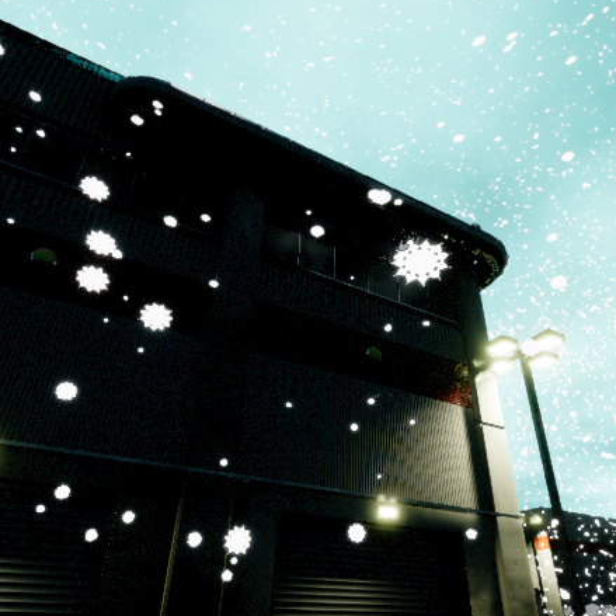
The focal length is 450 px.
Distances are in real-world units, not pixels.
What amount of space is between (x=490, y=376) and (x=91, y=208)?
11.8 meters

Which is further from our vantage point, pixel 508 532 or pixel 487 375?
pixel 487 375

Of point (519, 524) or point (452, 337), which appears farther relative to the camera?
point (452, 337)

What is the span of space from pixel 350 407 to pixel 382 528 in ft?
9.71

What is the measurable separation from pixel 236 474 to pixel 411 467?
4.68 metres

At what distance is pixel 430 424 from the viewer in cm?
1184

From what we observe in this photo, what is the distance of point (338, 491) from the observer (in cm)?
933

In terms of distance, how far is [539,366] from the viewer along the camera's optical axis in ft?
47.0

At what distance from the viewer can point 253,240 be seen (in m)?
12.1

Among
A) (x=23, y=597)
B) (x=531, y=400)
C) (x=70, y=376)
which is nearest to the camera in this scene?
(x=23, y=597)

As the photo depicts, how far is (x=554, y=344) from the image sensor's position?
519 inches

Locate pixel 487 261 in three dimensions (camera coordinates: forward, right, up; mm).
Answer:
(15753, 6251, 1514)

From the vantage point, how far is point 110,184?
1134 cm

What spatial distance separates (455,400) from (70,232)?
420 inches

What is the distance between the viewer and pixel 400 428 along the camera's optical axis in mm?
11314

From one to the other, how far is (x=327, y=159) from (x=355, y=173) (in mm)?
926

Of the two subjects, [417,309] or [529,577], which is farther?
[417,309]

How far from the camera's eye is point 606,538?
39787 mm

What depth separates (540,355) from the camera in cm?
1387

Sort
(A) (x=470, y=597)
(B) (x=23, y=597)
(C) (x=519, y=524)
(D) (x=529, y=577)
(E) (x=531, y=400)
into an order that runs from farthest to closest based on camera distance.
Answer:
(E) (x=531, y=400) → (C) (x=519, y=524) → (D) (x=529, y=577) → (A) (x=470, y=597) → (B) (x=23, y=597)

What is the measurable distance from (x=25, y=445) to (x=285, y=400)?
510 cm

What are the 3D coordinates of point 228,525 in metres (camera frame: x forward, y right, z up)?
(8.03, -1.49, -4.11)

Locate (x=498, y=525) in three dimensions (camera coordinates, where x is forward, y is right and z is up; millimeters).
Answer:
(10849, 4932, -5606)
